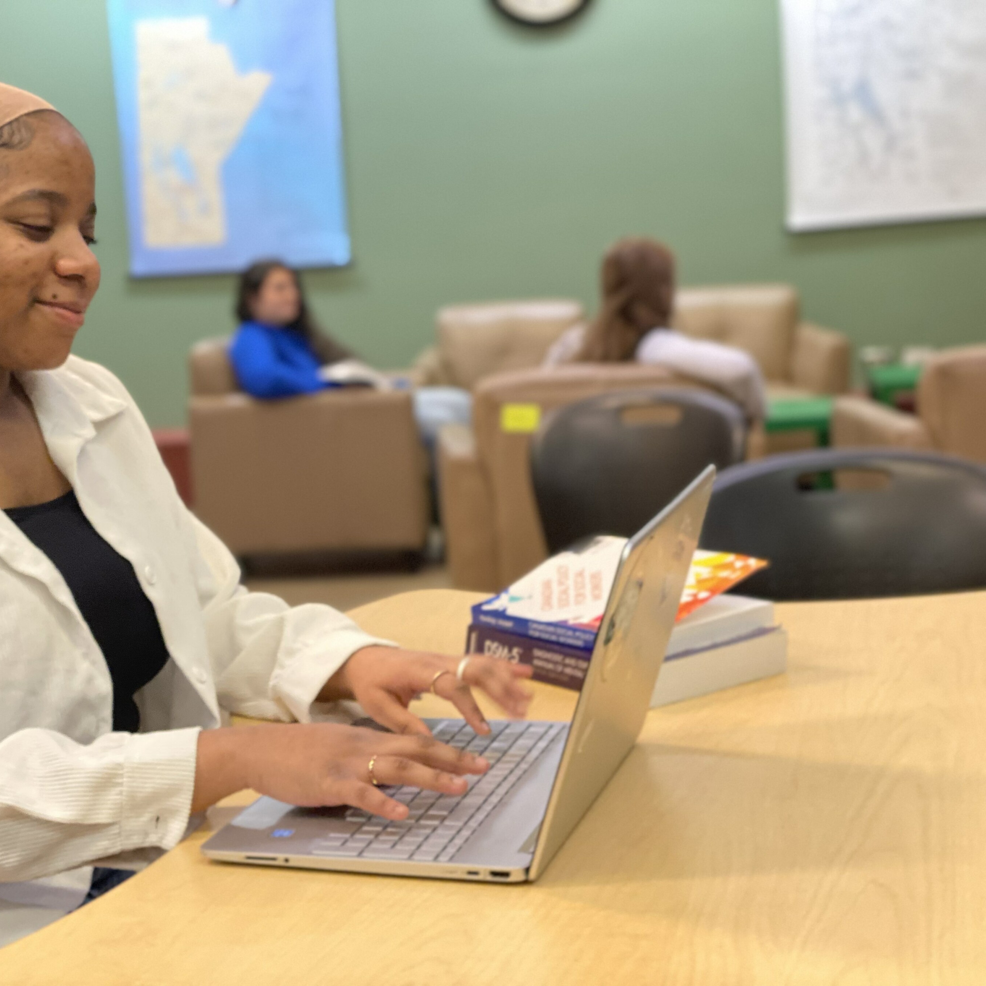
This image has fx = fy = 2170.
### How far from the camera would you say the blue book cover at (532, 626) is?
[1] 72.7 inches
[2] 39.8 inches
1

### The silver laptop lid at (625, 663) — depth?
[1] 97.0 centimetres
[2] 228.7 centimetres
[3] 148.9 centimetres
3

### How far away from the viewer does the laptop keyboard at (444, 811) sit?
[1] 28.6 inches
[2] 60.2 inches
2

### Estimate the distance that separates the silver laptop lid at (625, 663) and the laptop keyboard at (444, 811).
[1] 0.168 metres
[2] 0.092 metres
1

